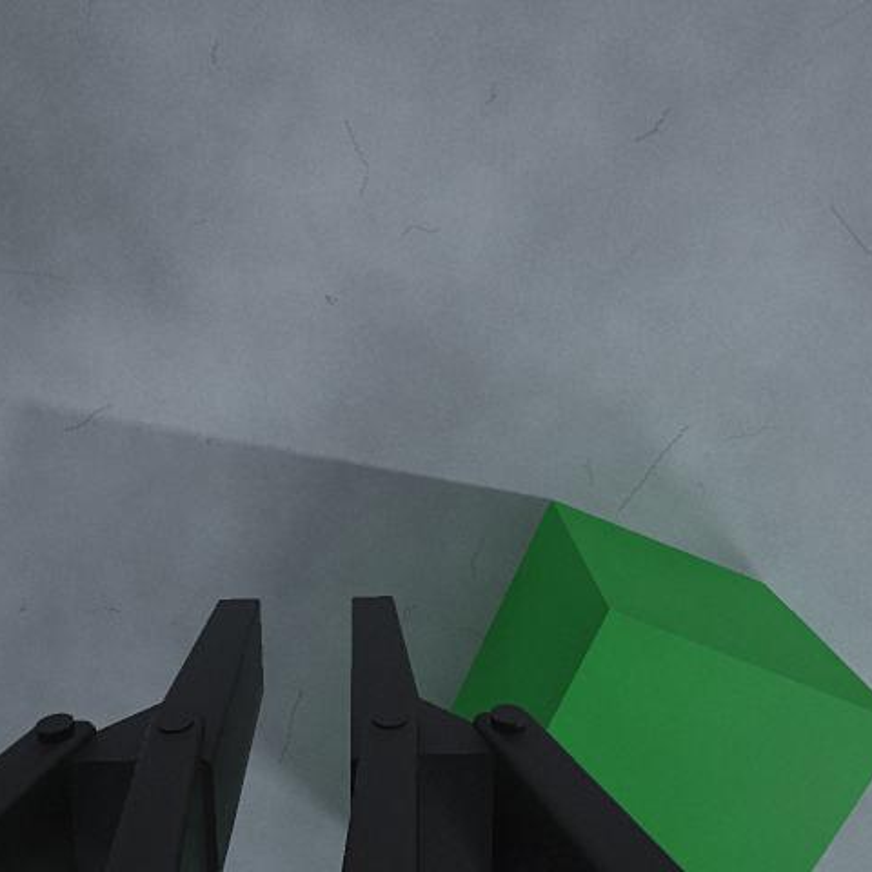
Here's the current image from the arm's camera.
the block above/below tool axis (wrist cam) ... Down by 0.4 inches.
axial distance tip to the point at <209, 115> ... 2.3 inches.
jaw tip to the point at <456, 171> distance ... 4.4 inches.
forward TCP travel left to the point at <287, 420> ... 2.4 inches.
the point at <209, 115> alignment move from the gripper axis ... Left by 1.0 inches, up by 4.1 inches.
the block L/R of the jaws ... Right.
